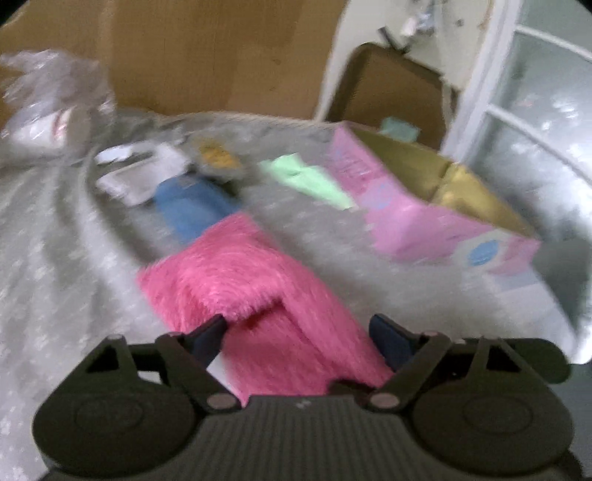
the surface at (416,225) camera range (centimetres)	24.4
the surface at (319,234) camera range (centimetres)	26.1
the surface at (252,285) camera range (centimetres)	14.2
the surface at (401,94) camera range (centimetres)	49.3
